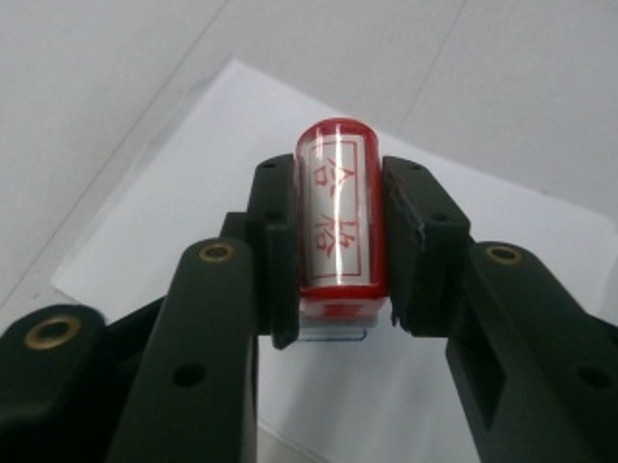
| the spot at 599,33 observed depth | 172 mm |
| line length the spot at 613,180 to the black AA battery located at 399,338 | not in this picture |
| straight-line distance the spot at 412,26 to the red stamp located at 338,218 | 114 mm |
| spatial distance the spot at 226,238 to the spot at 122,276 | 75 mm |
